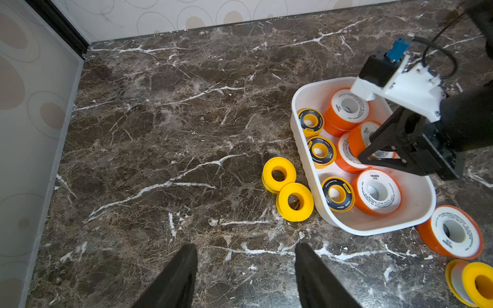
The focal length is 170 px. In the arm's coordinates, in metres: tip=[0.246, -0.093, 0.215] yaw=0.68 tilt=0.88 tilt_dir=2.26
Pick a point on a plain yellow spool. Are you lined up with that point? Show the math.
Plain yellow spool: pixel (296, 189)
Where the gripper would land, going straight down: (247, 239)
Offset right in the picture ≈ 0.084 m
Offset up in the picture ≈ 0.071 m
Picture right, in the arm's axes = (cos(yaw), sin(yaw)) = (cos(0.68), sin(0.68)) = (0.778, 0.629)
Picture up, in the arm's axes = (-sin(yaw), cos(yaw)) = (-0.629, 0.778)
Move = offset right * picture right + offset up * picture up = 0.084 * (0.778, 0.629) + 0.071 * (-0.629, 0.778) = (0.021, 0.108) m
Goal = tip + move = (0.246, -0.093) + (0.021, 0.108) = (0.267, 0.015) m
Distance to move = sqrt(0.021^2 + 0.108^2) = 0.110 m
Lined up (within 0.02 m)? 0.110 >= 0.02, so no
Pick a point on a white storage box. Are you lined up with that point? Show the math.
White storage box: pixel (314, 94)
Where the gripper would land, going straight down: (247, 239)
Offset right in the picture ≈ 0.134 m
Offset up in the picture ≈ 0.242 m
Picture right, in the arm's axes = (cos(yaw), sin(yaw)) = (cos(0.68), sin(0.68)) = (0.778, 0.629)
Picture up, in the arm's axes = (-sin(yaw), cos(yaw)) = (-0.629, 0.778)
Move = offset right * picture right + offset up * picture up = 0.134 * (0.778, 0.629) + 0.242 * (-0.629, 0.778) = (-0.048, 0.273) m
Goal = tip + move = (0.246, -0.093) + (-0.048, 0.273) = (0.198, 0.180) m
Distance to move = sqrt((-0.048)^2 + 0.273^2) = 0.277 m
Lined up (within 0.02 m)? 0.277 >= 0.02, so no
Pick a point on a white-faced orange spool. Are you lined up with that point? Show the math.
White-faced orange spool: pixel (348, 163)
Where the gripper would land, going straight down: (247, 239)
Offset right in the picture ≈ 0.180 m
Offset up in the picture ≈ 0.114 m
Picture right, in the arm's axes = (cos(yaw), sin(yaw)) = (cos(0.68), sin(0.68)) = (0.778, 0.629)
Picture up, in the arm's axes = (-sin(yaw), cos(yaw)) = (-0.629, 0.778)
Move = offset right * picture right + offset up * picture up = 0.180 * (0.778, 0.629) + 0.114 * (-0.629, 0.778) = (0.068, 0.202) m
Goal = tip + move = (0.246, -0.093) + (0.068, 0.202) = (0.314, 0.109) m
Distance to move = sqrt(0.068^2 + 0.202^2) = 0.213 m
Lined up (within 0.02 m)? 0.213 >= 0.02, so no
